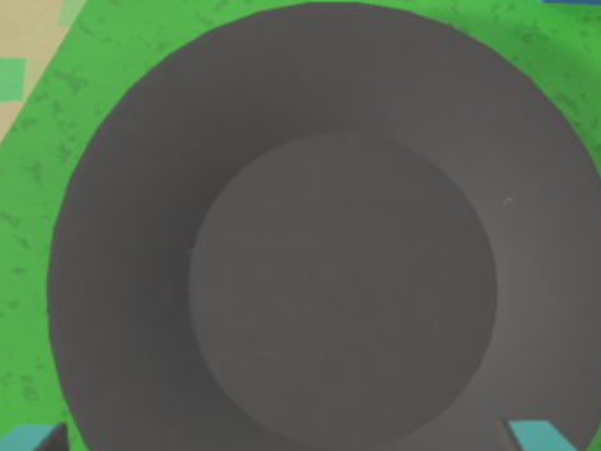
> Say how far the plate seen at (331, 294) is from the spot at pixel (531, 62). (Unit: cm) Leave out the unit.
10.3
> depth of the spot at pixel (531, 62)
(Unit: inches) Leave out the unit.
9.1
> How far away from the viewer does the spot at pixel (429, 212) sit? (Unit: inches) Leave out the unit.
8.5
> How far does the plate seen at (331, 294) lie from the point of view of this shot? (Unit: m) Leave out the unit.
0.210
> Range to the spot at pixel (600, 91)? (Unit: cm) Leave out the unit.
23.4
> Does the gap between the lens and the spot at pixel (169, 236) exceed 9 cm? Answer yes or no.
Yes.
